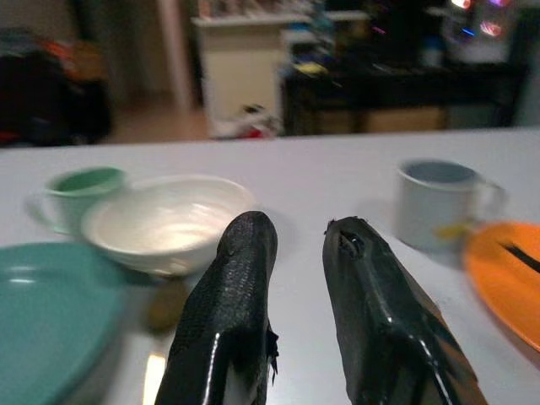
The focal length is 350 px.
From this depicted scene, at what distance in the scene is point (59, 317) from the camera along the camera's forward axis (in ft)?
0.972

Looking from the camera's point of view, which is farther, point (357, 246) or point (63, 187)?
point (63, 187)

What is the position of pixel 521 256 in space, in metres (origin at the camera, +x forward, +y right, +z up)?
(0.331, 0.241, -0.052)

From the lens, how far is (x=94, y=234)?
31.6cm

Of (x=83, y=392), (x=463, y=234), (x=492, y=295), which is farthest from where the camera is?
(x=463, y=234)

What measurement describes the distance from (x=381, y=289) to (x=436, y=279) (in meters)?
0.313

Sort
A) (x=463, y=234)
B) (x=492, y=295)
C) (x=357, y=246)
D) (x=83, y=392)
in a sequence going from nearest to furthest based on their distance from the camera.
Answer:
1. (x=357, y=246)
2. (x=83, y=392)
3. (x=492, y=295)
4. (x=463, y=234)

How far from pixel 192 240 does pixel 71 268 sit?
0.120 meters

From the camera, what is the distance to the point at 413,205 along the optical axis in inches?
14.07

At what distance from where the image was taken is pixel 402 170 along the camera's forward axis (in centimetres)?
37.0

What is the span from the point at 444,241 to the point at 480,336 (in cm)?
10.9

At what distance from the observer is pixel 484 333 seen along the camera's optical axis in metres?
0.281

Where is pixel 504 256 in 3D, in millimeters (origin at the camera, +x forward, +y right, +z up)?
(340, 230, -53)

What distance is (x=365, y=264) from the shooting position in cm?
7.1

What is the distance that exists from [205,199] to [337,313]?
0.336 metres

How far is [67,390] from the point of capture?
22.2 centimetres

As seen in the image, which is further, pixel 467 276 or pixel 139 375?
pixel 467 276

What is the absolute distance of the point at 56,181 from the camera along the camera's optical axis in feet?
1.225

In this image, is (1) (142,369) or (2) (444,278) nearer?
(1) (142,369)

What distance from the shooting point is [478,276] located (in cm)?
31.3

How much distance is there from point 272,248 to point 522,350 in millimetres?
282

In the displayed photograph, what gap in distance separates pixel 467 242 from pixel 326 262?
335 mm

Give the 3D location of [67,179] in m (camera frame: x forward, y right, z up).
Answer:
(0.385, -0.232, 0.026)
